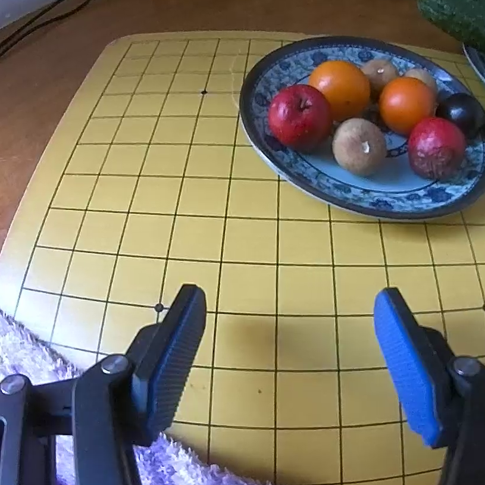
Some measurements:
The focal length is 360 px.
1. Which side, left or right, should the arm veer to avoid clipping the blue-patterned plate near 393,194?
left
2. Does a rightward nudge carry the blue-patterned plate near 393,194 away from the centre or toward the centre of the image?
away from the centre
